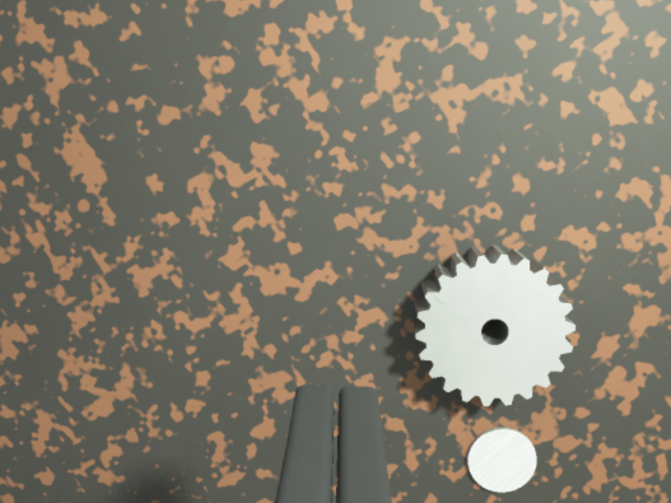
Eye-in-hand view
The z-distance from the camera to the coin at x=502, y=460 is 222 millimetres.
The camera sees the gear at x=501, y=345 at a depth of 200 millimetres.
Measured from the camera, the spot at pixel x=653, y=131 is 204 millimetres away.
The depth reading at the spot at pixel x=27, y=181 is 219 millimetres.
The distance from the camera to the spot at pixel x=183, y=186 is 216 millimetres.
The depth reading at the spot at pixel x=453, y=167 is 209 millimetres.
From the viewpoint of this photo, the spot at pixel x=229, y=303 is 221 millimetres away.
